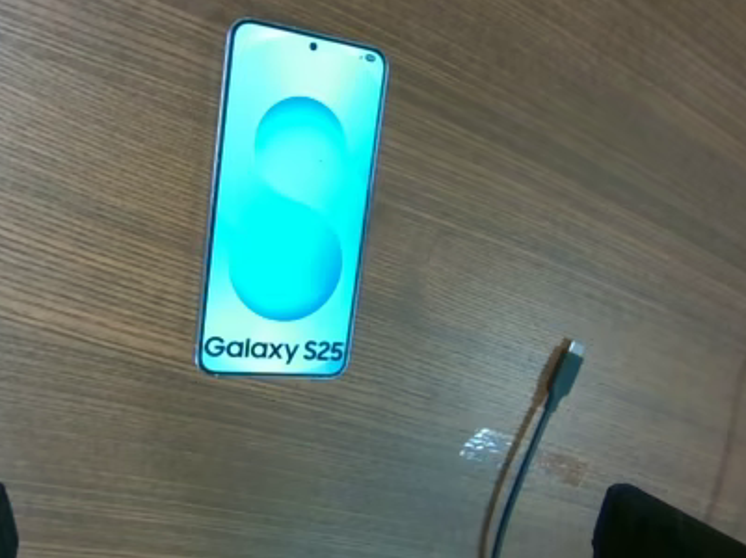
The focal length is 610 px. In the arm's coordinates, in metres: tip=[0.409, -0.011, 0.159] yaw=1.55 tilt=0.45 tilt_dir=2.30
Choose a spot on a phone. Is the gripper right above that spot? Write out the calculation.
Phone: pixel (304, 79)
Spot straight below the gripper: (174, 320)
Offset right in the image ≈ 0.055 m
Offset up in the image ≈ 0.101 m
Image right, in the arm's axes = (cos(yaw), sin(yaw)) = (cos(1.55), sin(1.55)) = (0.021, 1.000)
Image up, in the arm's axes = (-sin(yaw), cos(yaw)) = (-1.000, 0.021)
Move = offset right × image right + offset up × image up = 0.055 × (0.021, 1.000) + 0.101 × (-1.000, 0.021) = (-0.100, 0.057) m
Goal = tip + move = (0.409, -0.011) + (-0.100, 0.057) = (0.309, 0.046) m
Distance to move = √((-0.100)² + 0.057²) = 0.115 m
Lined up (within 0.02 m)? 0.115 ≥ 0.02, so no
